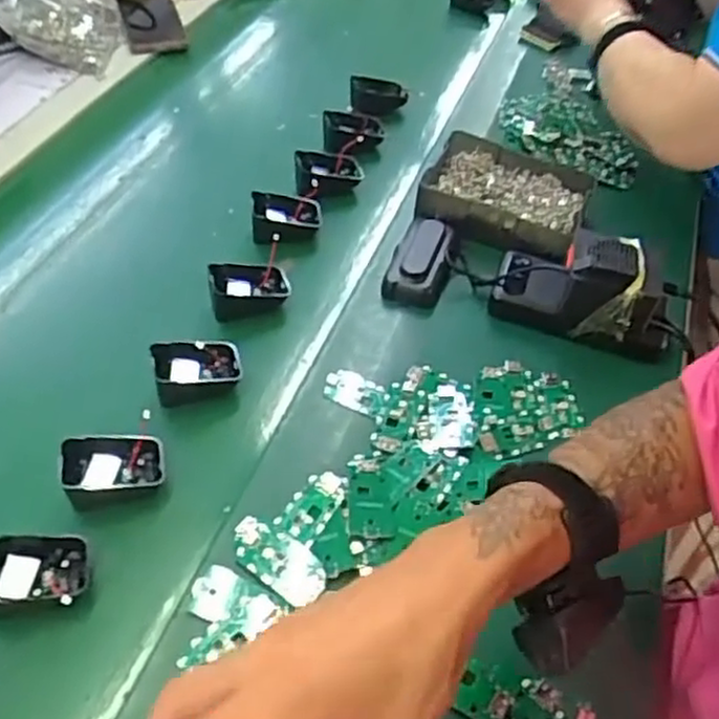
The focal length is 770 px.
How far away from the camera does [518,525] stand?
36.3 centimetres

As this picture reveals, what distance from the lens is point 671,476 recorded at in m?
0.416

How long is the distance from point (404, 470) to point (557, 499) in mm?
193

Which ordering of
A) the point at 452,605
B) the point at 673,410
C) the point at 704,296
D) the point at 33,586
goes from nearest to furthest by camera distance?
the point at 452,605 < the point at 673,410 < the point at 33,586 < the point at 704,296

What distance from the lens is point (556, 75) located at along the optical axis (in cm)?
101.7

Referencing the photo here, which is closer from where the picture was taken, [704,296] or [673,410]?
[673,410]

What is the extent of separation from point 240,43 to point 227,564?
0.825m

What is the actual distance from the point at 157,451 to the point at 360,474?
15.0 cm

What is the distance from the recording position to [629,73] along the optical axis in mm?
733

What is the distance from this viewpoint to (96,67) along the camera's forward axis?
37.90 inches

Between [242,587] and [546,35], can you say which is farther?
[546,35]

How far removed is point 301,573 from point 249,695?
0.640ft

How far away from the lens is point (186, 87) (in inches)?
39.52

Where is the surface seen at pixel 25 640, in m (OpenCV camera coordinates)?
(-0.213, 0.180, 0.498)

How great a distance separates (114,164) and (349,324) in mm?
343

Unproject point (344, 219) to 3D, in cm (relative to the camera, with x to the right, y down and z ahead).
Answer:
(-1.6, -14.5, 79.0)

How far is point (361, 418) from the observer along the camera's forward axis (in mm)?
602

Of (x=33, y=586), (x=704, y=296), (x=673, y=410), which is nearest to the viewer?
(x=673, y=410)

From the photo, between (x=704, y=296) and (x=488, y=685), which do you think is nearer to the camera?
(x=488, y=685)

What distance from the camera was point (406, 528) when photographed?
0.529 m

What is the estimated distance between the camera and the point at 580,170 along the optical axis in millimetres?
851

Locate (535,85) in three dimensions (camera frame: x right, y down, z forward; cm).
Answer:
(22.9, -35.7, 98.6)

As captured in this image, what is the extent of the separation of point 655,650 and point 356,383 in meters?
0.291
